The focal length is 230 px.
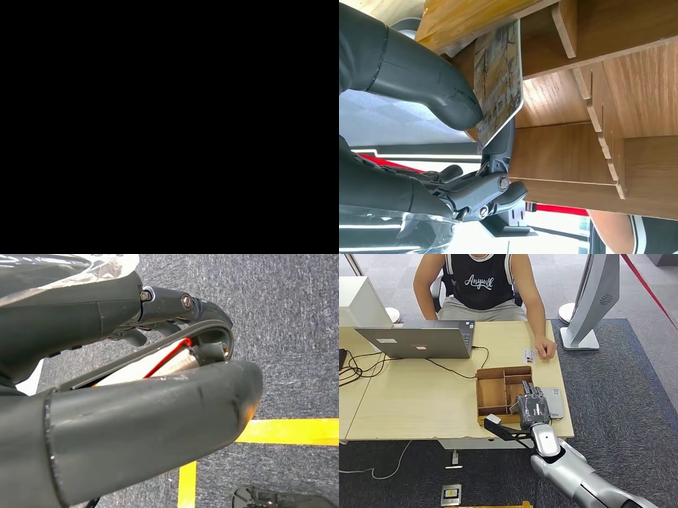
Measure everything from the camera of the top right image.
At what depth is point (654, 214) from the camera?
19.3cm

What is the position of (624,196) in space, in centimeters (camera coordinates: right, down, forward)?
(9.8, 5.9, 20.2)

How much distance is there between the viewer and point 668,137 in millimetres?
209

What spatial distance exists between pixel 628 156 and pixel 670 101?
0.06 metres

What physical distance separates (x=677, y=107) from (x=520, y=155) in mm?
139

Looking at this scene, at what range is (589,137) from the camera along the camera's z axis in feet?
0.72

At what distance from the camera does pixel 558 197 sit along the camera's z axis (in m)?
0.23

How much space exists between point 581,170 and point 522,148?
6.7cm

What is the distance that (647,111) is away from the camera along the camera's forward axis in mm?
191

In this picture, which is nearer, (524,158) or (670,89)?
(670,89)

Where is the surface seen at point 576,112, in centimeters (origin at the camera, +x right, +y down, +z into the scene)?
(6.2, -1.3, 21.8)

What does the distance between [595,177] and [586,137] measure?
3.9cm

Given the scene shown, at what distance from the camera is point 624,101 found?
189mm

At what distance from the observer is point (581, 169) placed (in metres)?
0.21

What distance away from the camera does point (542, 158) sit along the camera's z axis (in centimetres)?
23.4

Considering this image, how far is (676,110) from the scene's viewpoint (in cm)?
18.4

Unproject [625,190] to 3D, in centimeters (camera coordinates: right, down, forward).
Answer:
(10.0, 5.5, 20.5)

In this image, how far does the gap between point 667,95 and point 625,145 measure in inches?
2.35

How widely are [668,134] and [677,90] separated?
0.160 feet
